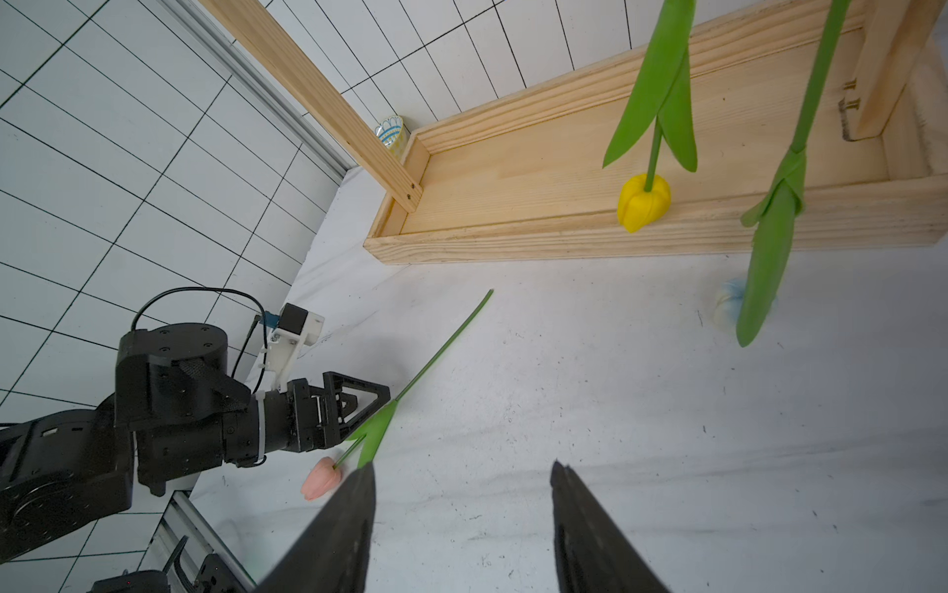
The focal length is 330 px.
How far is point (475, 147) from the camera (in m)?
0.565
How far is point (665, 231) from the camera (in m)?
0.295
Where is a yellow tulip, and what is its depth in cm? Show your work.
Position in the image: (643, 206)
Opposite edges: (631, 179), (653, 221)
Size in the image = √((653 − 631)² + (221 − 179)²) = 47 px
Real size ≈ 4.0 cm
Distance from the camera = focal length × real size / size in the image = 330 × 4.0 / 47 = 28.1 cm
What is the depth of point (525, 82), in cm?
54.0
